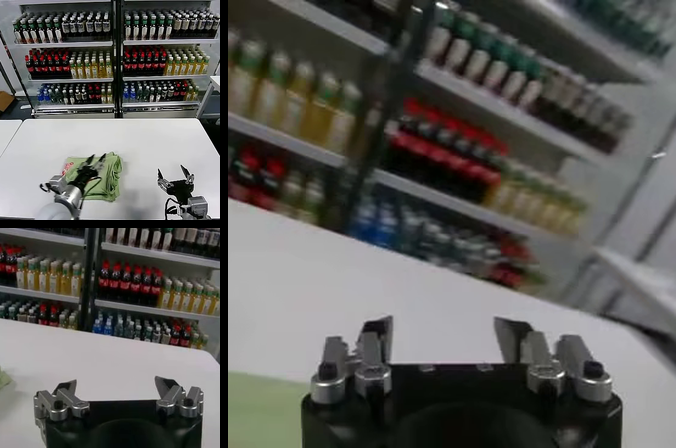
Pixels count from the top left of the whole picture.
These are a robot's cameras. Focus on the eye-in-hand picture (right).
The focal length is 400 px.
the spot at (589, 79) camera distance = 178 centimetres
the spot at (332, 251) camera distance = 54 centimetres
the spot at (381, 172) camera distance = 128 centimetres
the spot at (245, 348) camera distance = 33 centimetres
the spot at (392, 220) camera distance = 141 centimetres
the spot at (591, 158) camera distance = 158 centimetres
